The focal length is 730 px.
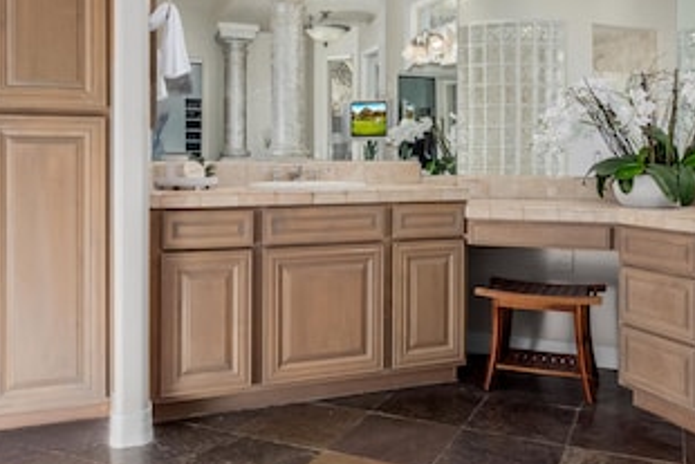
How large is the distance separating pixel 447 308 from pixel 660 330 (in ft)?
2.91

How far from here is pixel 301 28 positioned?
3.35 m

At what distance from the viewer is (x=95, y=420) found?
2.79 m

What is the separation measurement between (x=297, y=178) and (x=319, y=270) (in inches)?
23.8

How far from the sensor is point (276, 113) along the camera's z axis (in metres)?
3.33

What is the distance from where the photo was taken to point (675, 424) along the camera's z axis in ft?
8.84

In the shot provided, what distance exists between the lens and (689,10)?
3.02 meters

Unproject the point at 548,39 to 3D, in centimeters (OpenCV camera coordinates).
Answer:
(95, -91, 336)

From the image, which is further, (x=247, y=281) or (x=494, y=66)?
(x=494, y=66)

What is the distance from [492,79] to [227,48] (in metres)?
1.26

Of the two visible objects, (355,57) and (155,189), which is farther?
(355,57)

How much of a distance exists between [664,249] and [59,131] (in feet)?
7.23

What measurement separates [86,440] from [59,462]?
18 centimetres

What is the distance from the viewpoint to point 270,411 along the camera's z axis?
2900 millimetres

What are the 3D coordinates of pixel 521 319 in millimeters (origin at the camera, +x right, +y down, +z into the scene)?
(855, 423, 3577)

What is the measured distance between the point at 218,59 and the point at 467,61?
120cm

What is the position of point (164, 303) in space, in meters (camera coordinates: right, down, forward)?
(-0.66, 0.26, 2.72)

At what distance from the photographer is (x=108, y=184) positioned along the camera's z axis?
265 centimetres

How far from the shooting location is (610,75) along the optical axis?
3.21 metres

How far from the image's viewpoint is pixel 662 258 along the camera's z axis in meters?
2.63
